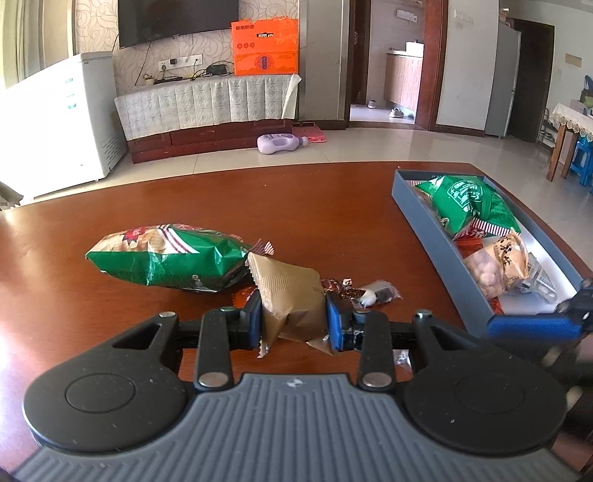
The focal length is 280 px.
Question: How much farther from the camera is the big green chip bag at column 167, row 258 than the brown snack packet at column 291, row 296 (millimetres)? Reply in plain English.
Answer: In this image, the big green chip bag at column 167, row 258 is behind the brown snack packet at column 291, row 296 by roughly 49 millimetres.

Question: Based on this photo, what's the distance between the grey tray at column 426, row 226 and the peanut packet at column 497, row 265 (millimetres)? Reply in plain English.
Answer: Between the grey tray at column 426, row 226 and the peanut packet at column 497, row 265, the distance is 100 millimetres.

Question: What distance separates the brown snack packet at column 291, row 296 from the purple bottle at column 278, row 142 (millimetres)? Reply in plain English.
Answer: The distance of the brown snack packet at column 291, row 296 from the purple bottle at column 278, row 142 is about 1694 millimetres.

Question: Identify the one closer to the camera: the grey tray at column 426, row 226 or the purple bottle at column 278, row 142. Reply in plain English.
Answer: In the comparison between the grey tray at column 426, row 226 and the purple bottle at column 278, row 142, the closer to the camera is the grey tray.

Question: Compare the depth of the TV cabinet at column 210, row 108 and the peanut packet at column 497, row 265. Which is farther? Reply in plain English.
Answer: Of the TV cabinet at column 210, row 108 and the peanut packet at column 497, row 265, the more distant from the viewpoint is the TV cabinet.

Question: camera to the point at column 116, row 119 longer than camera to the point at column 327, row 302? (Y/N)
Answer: Y

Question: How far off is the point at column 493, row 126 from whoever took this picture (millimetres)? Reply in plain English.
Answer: In this image, the depth of the point at column 493, row 126 is roughly 2478 millimetres.

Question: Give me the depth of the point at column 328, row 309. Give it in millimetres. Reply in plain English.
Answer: From the viewpoint of this photo, the point at column 328, row 309 is 125 millimetres away.

